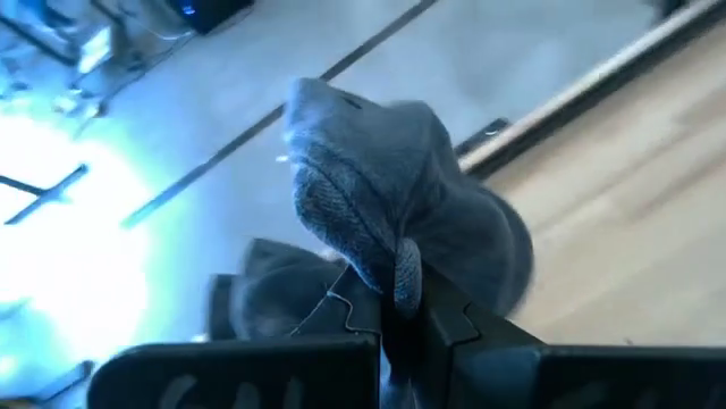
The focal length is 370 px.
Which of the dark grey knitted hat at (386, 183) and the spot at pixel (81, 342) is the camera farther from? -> the spot at pixel (81, 342)
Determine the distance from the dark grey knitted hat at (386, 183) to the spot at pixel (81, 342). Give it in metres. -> 2.581 m
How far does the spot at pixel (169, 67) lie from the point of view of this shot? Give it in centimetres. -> 266.3 cm
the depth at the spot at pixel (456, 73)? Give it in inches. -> 65.0 in
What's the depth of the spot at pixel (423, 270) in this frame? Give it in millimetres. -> 91 mm
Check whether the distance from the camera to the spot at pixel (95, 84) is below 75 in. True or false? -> false
